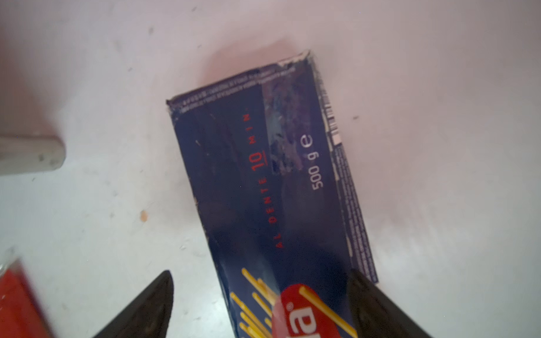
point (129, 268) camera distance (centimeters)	14
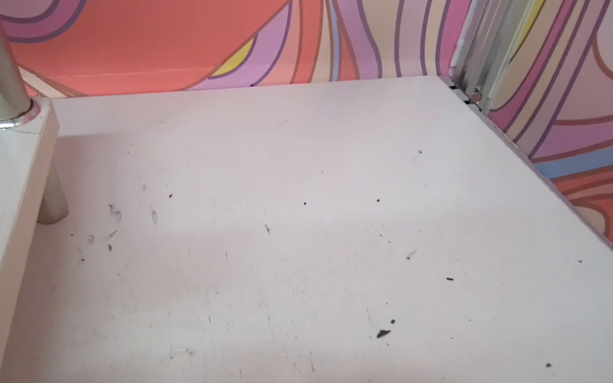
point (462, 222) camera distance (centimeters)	27
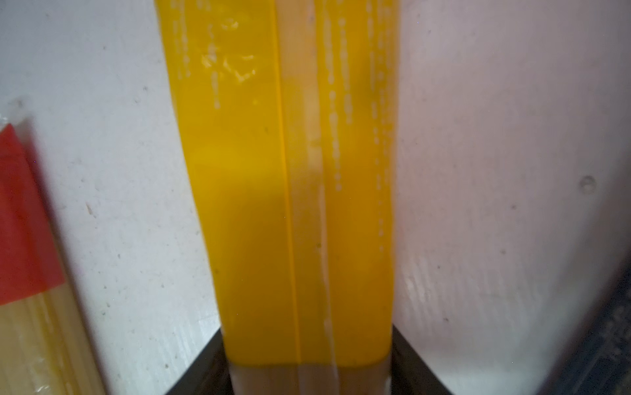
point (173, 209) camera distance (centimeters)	10
